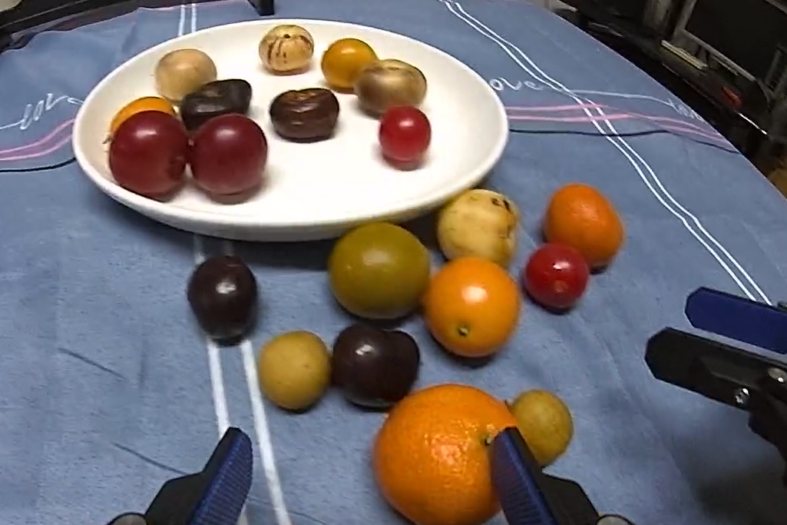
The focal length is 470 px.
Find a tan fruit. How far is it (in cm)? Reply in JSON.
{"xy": [478, 222], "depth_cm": 19.5}
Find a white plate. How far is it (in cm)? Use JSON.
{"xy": [321, 187], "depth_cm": 23.5}
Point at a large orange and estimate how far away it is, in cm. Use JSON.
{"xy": [431, 448], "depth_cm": 12.4}
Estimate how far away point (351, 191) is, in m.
0.235
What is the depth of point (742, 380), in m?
0.107
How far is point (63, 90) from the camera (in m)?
0.284
